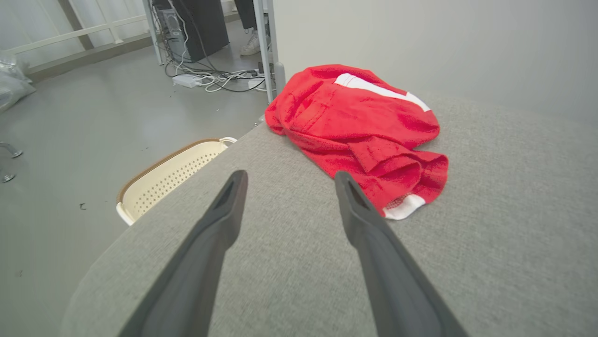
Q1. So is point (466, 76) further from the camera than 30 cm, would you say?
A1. yes

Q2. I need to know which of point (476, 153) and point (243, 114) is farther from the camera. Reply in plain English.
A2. Of the pair point (476, 153) and point (243, 114), the one farther out is point (243, 114).

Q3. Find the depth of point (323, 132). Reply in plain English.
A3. The distance from the camera to point (323, 132) is 23.7 cm.

